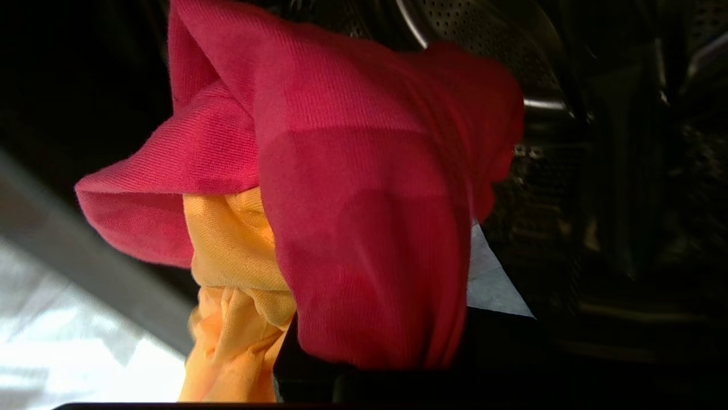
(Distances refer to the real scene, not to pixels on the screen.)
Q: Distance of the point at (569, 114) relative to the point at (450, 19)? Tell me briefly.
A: Somewhere around 0.211 meters.
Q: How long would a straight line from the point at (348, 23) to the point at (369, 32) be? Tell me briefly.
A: Approximately 0.040 meters.
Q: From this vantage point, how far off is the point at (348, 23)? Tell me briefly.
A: I'd say 0.573 meters.
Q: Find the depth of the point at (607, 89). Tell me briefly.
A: Its depth is about 0.465 meters.
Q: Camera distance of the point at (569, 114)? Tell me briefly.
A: The point at (569, 114) sits about 0.494 meters away.
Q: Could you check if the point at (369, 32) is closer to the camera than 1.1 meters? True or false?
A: True
